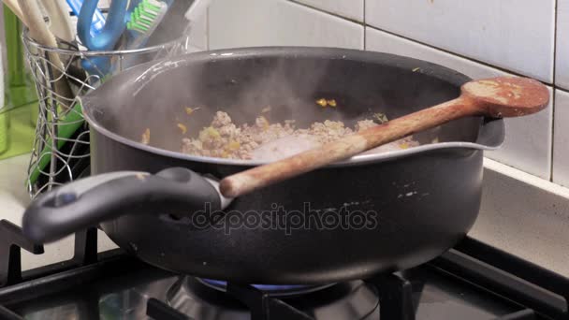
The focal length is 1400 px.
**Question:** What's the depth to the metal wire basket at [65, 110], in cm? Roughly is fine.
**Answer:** About 127 cm.

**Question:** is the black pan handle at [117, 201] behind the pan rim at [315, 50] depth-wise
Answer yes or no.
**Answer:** No.

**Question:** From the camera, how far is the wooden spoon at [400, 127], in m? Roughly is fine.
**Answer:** About 0.98 m.

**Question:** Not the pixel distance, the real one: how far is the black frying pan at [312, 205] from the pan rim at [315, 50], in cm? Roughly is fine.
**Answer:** About 24 cm.

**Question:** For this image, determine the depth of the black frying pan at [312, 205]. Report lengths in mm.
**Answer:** About 923 mm.

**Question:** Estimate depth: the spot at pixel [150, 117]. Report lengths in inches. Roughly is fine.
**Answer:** About 43 in.

